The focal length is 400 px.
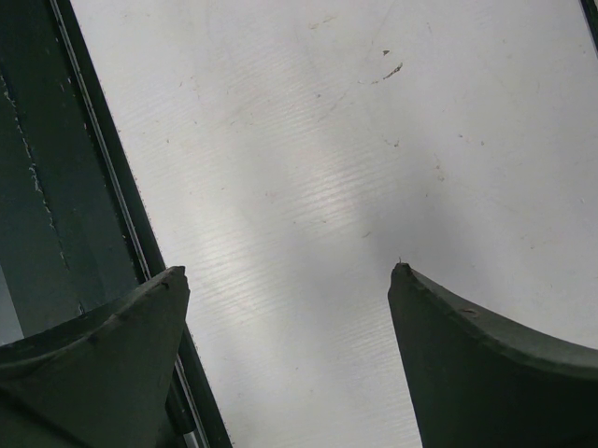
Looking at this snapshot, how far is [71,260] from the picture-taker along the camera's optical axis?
14.13 inches

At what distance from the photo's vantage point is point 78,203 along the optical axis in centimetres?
35.7

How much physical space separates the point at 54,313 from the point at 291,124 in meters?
0.274

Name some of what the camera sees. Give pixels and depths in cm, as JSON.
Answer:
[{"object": "desk", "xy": [296, 131], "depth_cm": 32.6}]

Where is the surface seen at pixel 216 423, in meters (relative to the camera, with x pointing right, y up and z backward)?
(-0.071, -0.171, -0.341)

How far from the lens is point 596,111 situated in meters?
0.292

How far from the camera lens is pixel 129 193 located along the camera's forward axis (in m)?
0.349

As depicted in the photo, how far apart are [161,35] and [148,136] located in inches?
3.41

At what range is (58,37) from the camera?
358 millimetres

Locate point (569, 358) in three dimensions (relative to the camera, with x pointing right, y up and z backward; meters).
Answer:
(0.044, -0.022, -0.066)

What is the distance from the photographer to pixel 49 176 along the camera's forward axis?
1.184 ft

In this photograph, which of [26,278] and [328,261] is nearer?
[328,261]

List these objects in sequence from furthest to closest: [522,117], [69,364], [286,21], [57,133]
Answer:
[57,133] > [286,21] > [522,117] > [69,364]

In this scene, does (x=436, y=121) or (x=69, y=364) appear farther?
(x=436, y=121)

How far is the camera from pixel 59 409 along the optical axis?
66mm

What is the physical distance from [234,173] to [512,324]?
0.272 metres

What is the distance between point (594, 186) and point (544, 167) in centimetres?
3.7

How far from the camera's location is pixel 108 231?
353 millimetres
